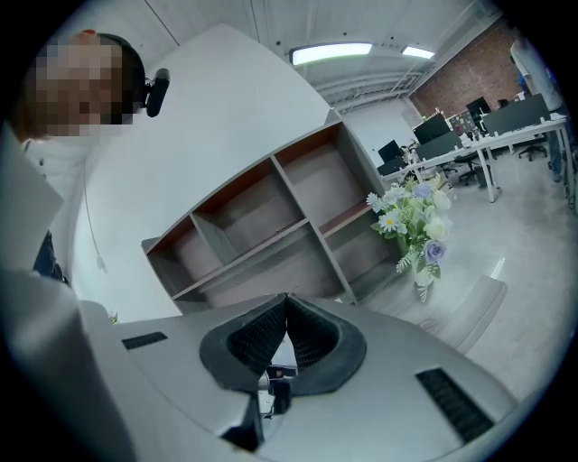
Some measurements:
Prompt: Camera-wise, point (x=358, y=280) or point (x=362, y=151), which is closer? Format: JSON
Response: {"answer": "point (x=362, y=151)"}

Prompt: How far away does point (x=354, y=114) sit from the point where this was shot in centimeters? Format: JSON
Response: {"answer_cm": 280}

Prompt: Along the viewing direction, how far away is point (x=190, y=282) in centimeters? Format: JSON
Response: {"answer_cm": 54}

Prompt: Between point (x=354, y=114) and point (x=190, y=282), what's the distance in centimeters? Format: JSON
Response: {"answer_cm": 456}

Prompt: Point (x=381, y=191) vs point (x=341, y=171), which is nearer the lens? Format: JSON
Response: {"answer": "point (x=381, y=191)"}

Prompt: Can you tell how far point (x=339, y=293) is from the camera in centimeters? Format: JSON
Response: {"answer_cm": 50}

Prompt: Estimate how far point (x=362, y=151) lies from point (x=341, y=171) in the physical scene. Give it in centimeters. Format: JSON
Response: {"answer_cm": 13}

Prompt: how far is point (x=339, y=293) from point (x=381, y=191) in real life
Give it in centimeters. Format: JSON
Response: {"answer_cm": 41}

